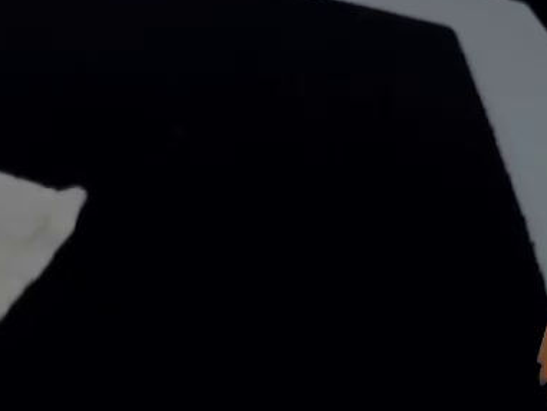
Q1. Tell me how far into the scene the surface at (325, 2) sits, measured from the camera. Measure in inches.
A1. I'd estimate 32.4 inches.

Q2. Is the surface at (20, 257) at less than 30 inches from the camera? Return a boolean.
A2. true

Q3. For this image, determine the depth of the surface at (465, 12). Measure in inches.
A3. 37.5 inches, roughly.

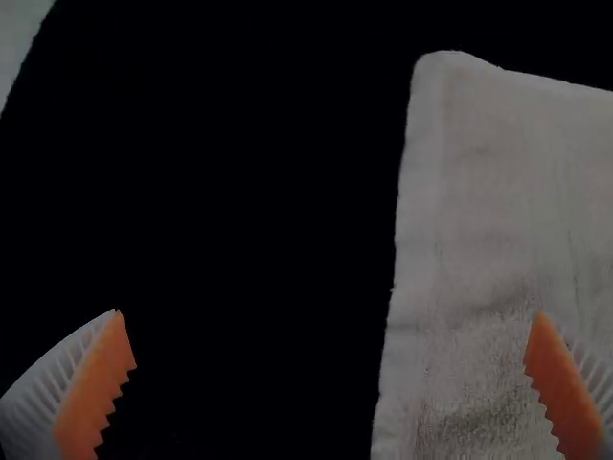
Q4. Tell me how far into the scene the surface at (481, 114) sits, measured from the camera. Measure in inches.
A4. I'd estimate 10.3 inches.

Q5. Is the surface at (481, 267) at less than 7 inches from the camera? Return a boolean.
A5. false

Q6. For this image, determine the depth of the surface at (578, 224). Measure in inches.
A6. 9.2 inches, roughly.

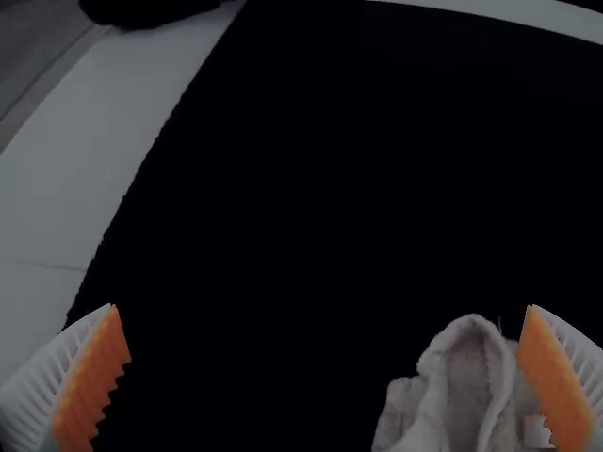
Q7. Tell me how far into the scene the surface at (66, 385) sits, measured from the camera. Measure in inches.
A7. I'd estimate 3.5 inches.

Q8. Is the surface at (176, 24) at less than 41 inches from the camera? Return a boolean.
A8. true

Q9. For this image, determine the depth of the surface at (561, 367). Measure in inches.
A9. 3.9 inches, roughly.

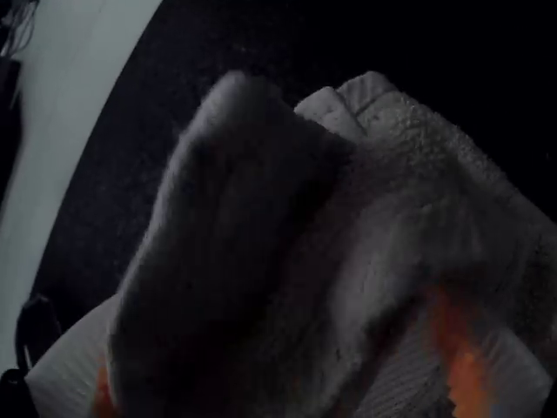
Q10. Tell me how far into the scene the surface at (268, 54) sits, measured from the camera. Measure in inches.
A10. I'd estimate 9.1 inches.

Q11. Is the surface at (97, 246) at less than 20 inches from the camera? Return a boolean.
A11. true

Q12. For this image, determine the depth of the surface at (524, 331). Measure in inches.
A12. 5.1 inches, roughly.

